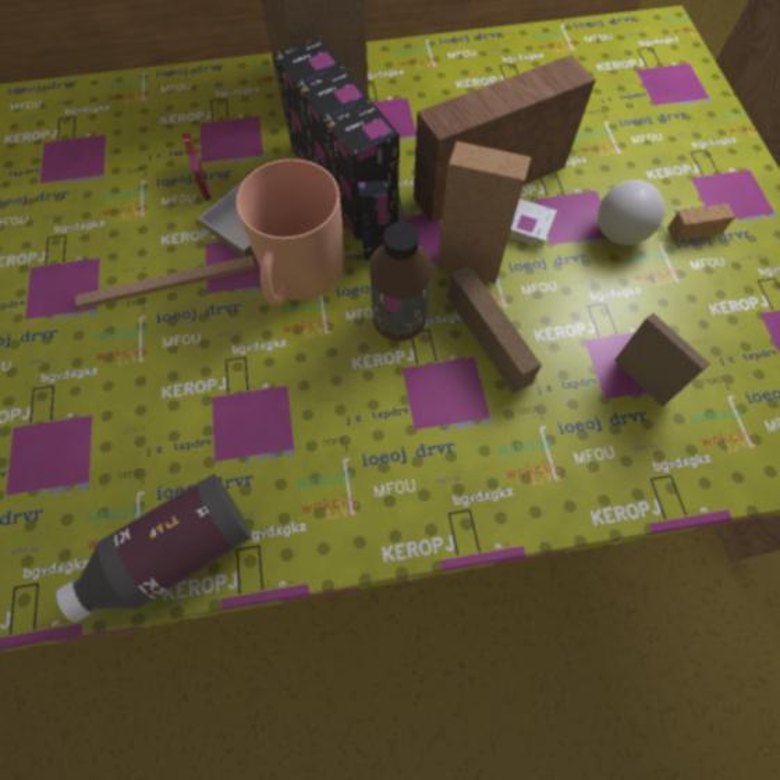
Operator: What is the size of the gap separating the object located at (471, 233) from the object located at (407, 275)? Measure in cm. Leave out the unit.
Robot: 5
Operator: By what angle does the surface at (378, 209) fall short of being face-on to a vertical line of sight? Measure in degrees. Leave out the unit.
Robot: 90
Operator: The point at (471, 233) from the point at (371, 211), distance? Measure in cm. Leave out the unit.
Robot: 10
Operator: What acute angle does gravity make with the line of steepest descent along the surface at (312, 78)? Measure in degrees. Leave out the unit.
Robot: 90
